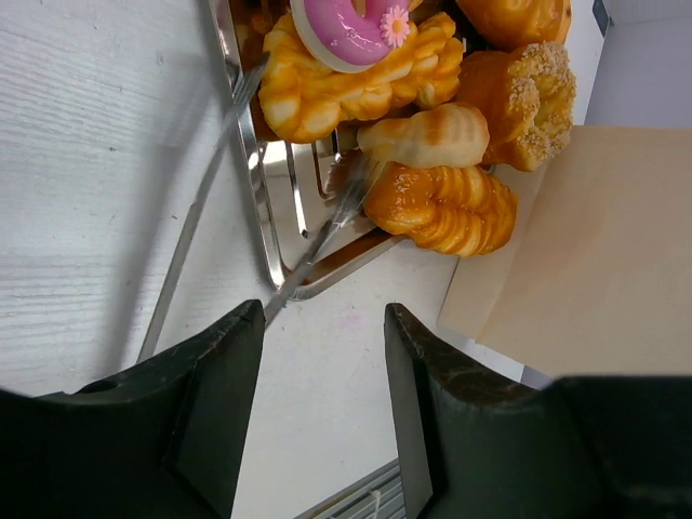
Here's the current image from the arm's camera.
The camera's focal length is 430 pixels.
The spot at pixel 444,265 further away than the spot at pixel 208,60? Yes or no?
yes

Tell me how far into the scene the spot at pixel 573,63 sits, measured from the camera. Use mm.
657 mm

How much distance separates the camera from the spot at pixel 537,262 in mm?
452 mm

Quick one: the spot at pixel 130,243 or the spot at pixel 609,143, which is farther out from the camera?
the spot at pixel 609,143

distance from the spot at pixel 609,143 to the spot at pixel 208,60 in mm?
390 mm

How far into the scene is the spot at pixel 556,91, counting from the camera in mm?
403 mm

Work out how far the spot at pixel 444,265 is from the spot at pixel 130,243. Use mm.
355 mm

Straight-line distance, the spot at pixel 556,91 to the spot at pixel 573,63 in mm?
335 mm

